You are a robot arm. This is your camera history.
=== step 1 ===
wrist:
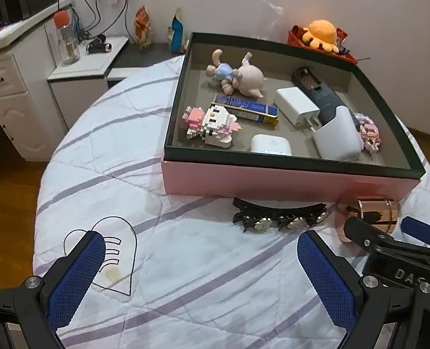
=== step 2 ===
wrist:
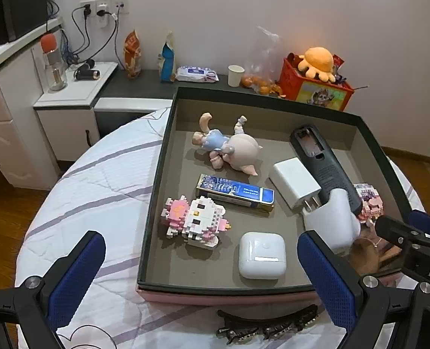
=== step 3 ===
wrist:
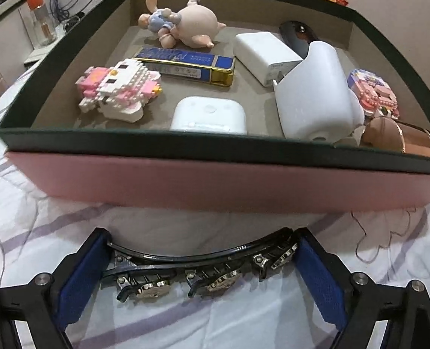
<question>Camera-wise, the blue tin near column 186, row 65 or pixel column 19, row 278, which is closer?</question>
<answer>pixel column 19, row 278</answer>
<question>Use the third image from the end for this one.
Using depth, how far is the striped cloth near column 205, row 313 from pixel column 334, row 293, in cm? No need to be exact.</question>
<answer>approx. 11 cm</answer>
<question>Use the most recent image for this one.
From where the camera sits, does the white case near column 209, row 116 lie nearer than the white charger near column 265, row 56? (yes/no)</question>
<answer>yes</answer>
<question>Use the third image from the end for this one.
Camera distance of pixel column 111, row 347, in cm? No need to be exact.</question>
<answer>approx. 12 cm</answer>
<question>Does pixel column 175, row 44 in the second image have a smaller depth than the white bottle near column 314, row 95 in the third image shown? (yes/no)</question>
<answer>no</answer>
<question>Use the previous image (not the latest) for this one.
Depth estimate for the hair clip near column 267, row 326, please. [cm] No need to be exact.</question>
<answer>approx. 16 cm</answer>
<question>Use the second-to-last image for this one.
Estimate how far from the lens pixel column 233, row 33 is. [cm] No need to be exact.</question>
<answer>approx. 93 cm</answer>
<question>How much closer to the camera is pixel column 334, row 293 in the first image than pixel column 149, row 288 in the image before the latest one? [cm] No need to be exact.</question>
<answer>6 cm</answer>
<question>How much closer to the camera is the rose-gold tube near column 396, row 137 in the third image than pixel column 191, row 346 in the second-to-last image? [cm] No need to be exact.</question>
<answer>4 cm</answer>
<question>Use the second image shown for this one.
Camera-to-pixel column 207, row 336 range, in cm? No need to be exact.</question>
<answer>approx. 15 cm</answer>
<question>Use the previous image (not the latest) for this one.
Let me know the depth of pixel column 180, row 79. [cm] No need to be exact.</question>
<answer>approx. 98 cm</answer>
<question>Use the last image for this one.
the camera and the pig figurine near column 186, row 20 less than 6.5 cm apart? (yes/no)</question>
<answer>no</answer>
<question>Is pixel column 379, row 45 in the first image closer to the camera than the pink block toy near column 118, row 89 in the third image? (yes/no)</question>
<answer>no</answer>
